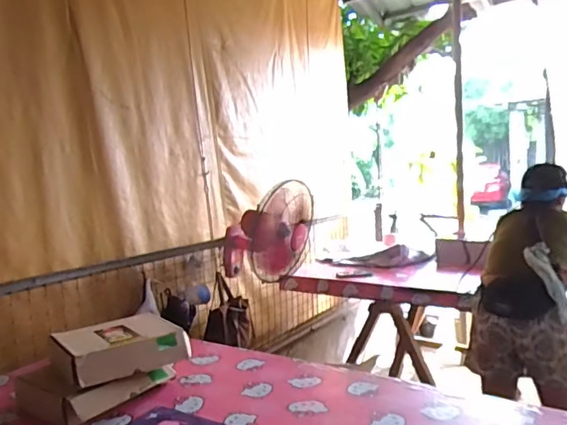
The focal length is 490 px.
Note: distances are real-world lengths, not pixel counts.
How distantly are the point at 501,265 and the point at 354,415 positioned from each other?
3.705 feet

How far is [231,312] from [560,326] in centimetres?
116.2

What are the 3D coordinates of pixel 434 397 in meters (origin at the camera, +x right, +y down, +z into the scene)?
(0.333, 0.411, 1.122)

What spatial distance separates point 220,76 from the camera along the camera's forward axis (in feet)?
7.95

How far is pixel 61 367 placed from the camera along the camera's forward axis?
1138 millimetres

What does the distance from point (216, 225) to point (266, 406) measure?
49.81 inches

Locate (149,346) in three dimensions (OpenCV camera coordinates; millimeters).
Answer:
(-309, 309, 1120)

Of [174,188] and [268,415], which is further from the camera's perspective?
[174,188]

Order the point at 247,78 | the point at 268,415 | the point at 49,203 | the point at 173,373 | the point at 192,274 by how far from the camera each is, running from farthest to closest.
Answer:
1. the point at 247,78
2. the point at 192,274
3. the point at 49,203
4. the point at 173,373
5. the point at 268,415

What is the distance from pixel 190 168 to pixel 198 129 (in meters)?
0.20

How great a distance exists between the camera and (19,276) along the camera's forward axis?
1488mm

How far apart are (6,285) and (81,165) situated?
1.641ft

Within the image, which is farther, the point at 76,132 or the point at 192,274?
the point at 192,274

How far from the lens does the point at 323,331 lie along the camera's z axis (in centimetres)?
285.3

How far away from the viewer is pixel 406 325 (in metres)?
2.31

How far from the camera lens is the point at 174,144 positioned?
2.11 m

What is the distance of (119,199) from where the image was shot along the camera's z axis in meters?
1.80

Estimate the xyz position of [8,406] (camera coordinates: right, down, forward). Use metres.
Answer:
(-0.653, 0.461, 1.128)

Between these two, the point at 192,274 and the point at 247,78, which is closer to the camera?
the point at 192,274

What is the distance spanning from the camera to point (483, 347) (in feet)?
5.81

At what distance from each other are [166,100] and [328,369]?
1.35 m

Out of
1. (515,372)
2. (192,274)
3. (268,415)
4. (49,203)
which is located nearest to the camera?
(268,415)

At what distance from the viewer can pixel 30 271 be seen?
1.52 metres
